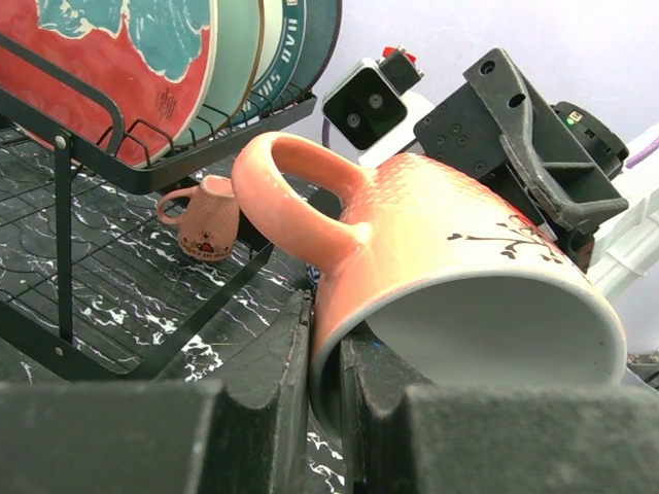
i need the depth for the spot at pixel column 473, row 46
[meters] Approx. 0.721 m
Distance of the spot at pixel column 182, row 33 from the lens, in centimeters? Approx. 25.0 cm
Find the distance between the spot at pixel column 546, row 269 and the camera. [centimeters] Approx. 9.9 cm
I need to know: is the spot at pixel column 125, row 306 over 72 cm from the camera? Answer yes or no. No
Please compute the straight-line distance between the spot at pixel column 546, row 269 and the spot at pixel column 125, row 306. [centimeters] Approx. 46.8 cm
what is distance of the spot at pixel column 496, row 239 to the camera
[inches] Approx. 4.2 in
